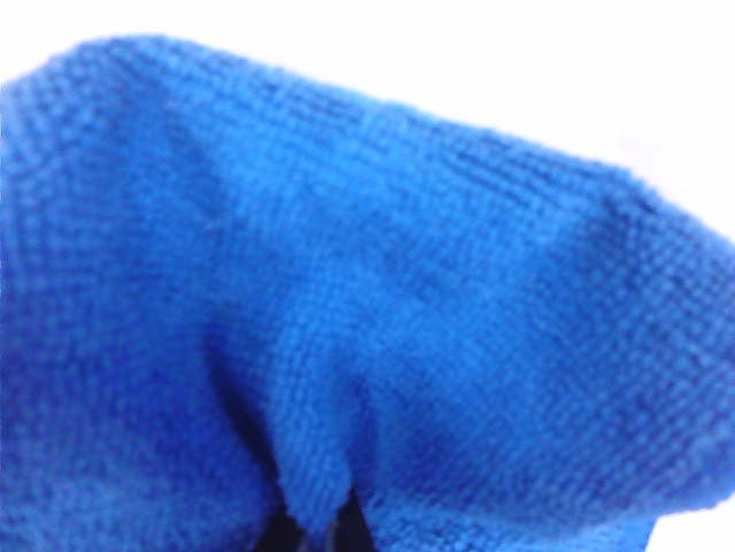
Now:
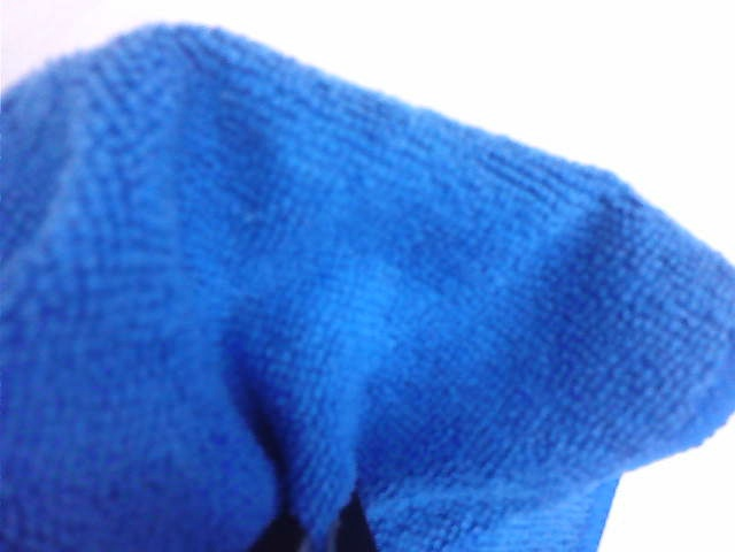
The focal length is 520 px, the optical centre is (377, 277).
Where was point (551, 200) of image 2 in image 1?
moved
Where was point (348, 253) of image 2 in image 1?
moved
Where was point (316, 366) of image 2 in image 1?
moved
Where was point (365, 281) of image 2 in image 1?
moved
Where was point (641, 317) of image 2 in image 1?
moved
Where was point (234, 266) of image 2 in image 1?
moved
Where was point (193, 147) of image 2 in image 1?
moved
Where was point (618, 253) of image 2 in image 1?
moved
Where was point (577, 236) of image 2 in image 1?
moved
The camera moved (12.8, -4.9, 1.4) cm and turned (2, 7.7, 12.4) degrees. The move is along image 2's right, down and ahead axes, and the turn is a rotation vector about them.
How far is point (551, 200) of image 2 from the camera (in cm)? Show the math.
Same point in image 1: it moved, so can't triangulate
Depth by eye ≈ 7.8 cm
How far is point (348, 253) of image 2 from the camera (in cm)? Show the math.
Same point in image 1: it moved, so can't triangulate
Depth by eye ≈ 7.7 cm
